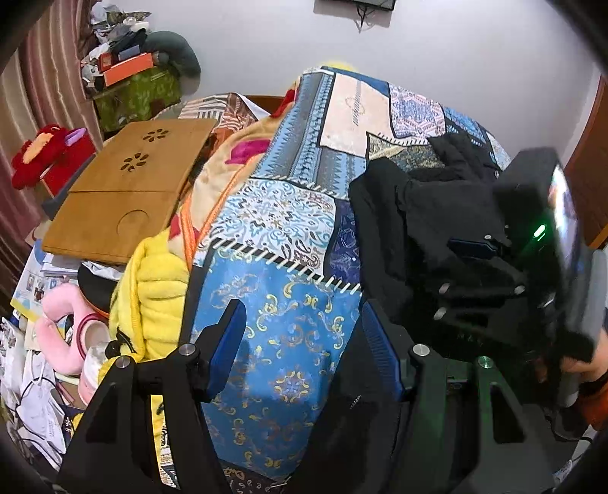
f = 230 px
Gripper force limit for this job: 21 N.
Prompt: Give the depth of the bedspread located at (273, 213) relative to the camera.
Response: 0.243 m or so.

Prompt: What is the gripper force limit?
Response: The gripper force limit is 21 N.

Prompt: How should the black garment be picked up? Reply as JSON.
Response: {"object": "black garment", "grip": "pinch a fold of fabric", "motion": "lift slowly", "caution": "avoid snagging the cloth beneath"}

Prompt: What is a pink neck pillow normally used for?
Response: It is normally used to support the head and neck while resting or travelling.

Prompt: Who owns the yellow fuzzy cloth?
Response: The photo can't show who owns the yellow fuzzy cloth.

